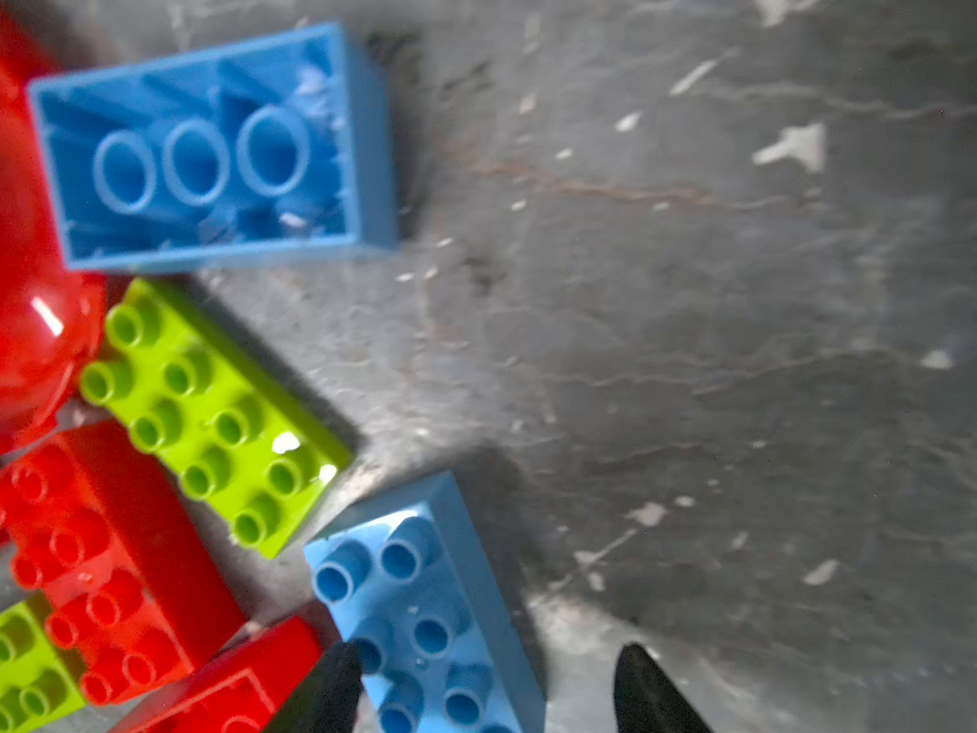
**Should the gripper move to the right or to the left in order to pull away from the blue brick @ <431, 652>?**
Right

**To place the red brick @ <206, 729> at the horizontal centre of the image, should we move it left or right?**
Right

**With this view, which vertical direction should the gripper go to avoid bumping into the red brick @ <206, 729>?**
Up

